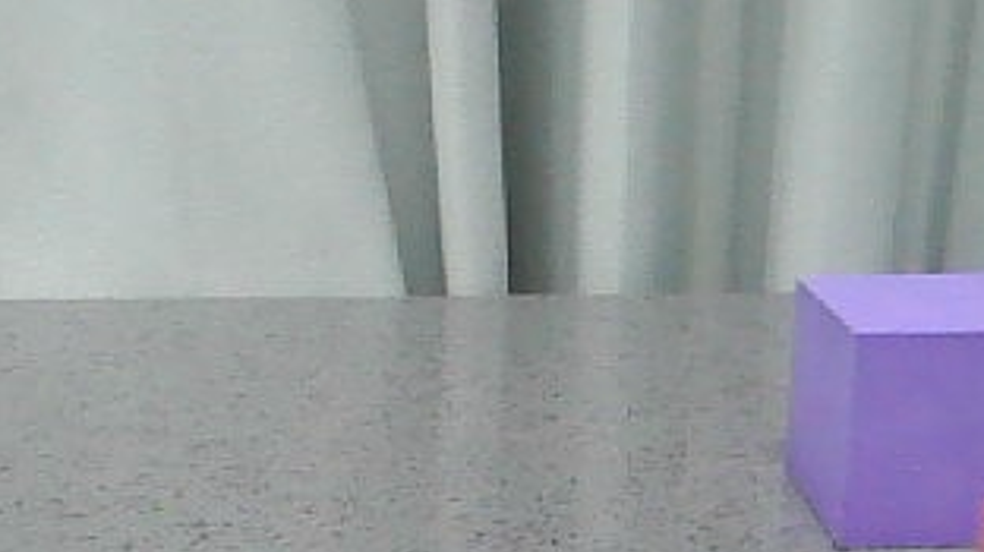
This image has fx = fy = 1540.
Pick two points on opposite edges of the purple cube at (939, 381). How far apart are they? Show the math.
Real size ~ 7.6 cm
Edge pixels: (939, 276), (939, 544)
Apparent size = 544 - 276 = 268 px
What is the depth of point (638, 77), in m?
0.647
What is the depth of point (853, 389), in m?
0.395
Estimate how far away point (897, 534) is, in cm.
40.8
